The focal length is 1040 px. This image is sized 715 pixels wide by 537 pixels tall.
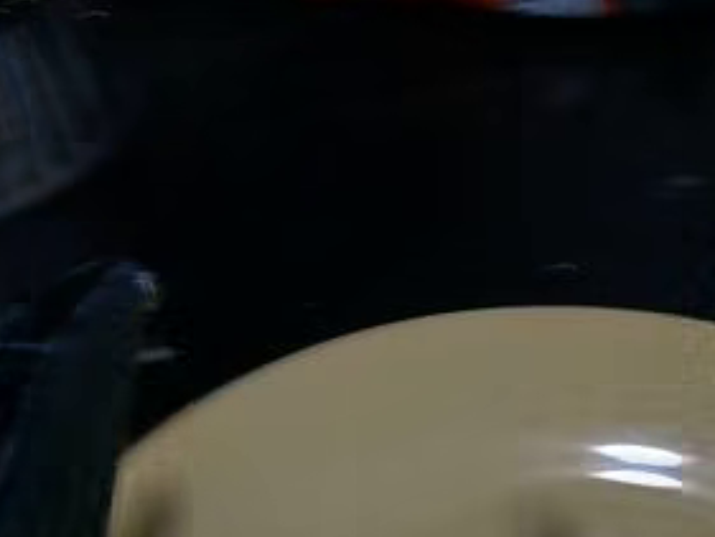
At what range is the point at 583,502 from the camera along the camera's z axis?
0.195m

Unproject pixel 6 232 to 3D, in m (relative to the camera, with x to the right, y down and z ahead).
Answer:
(-0.090, -0.010, 0.267)

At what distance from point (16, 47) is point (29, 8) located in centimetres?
1.6

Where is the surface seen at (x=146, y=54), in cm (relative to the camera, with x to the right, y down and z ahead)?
(-6.9, -7.0, 33.6)

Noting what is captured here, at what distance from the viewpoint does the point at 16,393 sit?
0.080 m

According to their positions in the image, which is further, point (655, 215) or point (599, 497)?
point (655, 215)

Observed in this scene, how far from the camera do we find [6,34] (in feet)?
0.934

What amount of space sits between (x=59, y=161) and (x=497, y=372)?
13.5 cm

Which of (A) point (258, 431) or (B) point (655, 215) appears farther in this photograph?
(B) point (655, 215)

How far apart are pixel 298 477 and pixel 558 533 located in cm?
4.8

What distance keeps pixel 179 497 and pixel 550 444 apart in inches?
2.74

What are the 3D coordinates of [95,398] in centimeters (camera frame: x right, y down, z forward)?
(-2.2, 1.1, 8.9)

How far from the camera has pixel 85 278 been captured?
0.100 meters

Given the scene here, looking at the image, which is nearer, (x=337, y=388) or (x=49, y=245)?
(x=337, y=388)

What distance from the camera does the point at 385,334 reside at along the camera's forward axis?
20.8 cm

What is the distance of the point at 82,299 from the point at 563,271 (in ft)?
0.574

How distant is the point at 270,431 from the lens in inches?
7.72

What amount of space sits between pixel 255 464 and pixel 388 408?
28 millimetres

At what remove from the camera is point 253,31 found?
1.132 feet

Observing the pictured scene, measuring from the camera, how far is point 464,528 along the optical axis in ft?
0.631

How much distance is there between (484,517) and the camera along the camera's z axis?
0.635 feet
